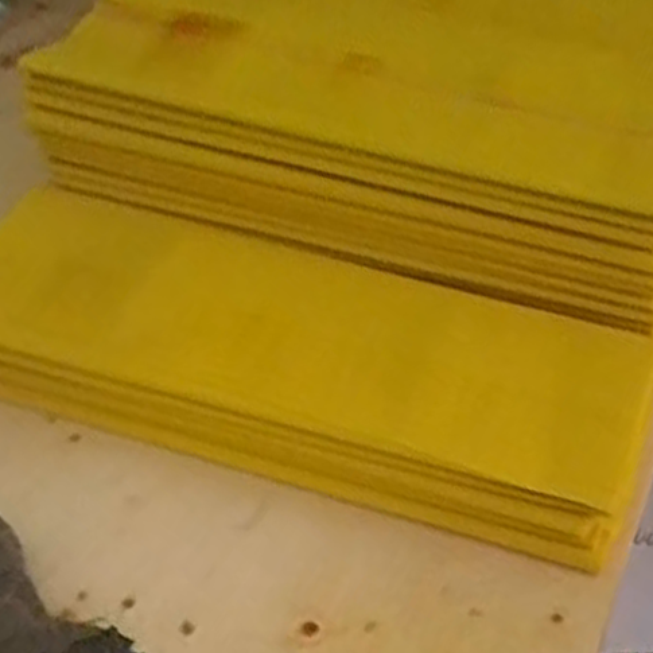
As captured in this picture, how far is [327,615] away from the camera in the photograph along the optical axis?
42.8 cm

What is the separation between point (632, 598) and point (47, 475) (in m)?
0.501

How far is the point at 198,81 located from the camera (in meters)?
0.563

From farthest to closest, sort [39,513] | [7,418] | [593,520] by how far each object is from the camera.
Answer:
[7,418] > [39,513] > [593,520]

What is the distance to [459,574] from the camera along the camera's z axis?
0.442 m

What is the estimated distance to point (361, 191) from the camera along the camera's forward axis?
533 mm

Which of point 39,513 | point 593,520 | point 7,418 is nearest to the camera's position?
point 593,520

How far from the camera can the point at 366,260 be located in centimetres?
55.6

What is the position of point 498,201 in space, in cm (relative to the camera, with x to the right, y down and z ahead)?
(8.5, -6.2, 49.9)

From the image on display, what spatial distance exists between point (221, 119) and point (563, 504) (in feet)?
0.894

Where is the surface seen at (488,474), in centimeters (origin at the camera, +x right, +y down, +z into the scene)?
(7.1, 6.5, 43.8)

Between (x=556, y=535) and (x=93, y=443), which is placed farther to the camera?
(x=93, y=443)

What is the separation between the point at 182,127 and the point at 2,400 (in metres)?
0.175

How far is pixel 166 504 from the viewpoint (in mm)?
481

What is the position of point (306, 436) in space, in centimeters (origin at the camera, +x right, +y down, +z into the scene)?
(-0.9, 5.1, 46.7)

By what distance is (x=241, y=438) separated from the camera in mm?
486

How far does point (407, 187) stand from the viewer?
0.519m

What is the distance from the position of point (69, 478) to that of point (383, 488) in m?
0.153

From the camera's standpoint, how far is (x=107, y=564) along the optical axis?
452 mm

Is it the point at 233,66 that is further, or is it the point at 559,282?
the point at 233,66

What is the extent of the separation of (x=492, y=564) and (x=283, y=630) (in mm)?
100

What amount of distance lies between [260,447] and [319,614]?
92 mm

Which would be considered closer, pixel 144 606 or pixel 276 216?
pixel 144 606
